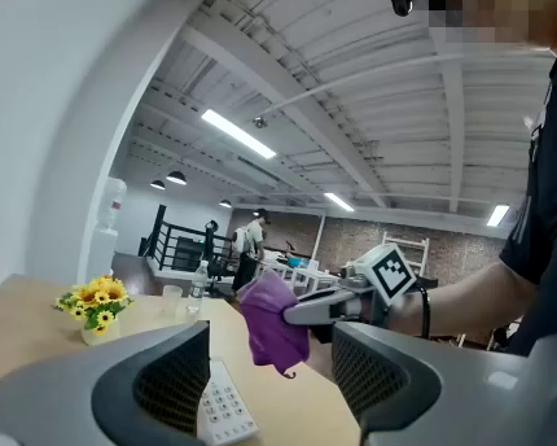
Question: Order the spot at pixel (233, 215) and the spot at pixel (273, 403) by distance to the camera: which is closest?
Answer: spot at pixel (273, 403)

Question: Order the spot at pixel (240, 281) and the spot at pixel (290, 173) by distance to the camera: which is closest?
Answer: spot at pixel (240, 281)

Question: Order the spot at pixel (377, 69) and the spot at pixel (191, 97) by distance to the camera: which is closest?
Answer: spot at pixel (377, 69)

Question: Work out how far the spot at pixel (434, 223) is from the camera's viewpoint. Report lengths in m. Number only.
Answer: 3.89

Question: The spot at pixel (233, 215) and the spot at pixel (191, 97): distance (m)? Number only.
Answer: 3.30

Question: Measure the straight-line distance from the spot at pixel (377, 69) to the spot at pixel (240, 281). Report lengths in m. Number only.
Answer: 3.47

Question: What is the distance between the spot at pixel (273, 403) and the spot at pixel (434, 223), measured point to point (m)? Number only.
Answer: 5.06

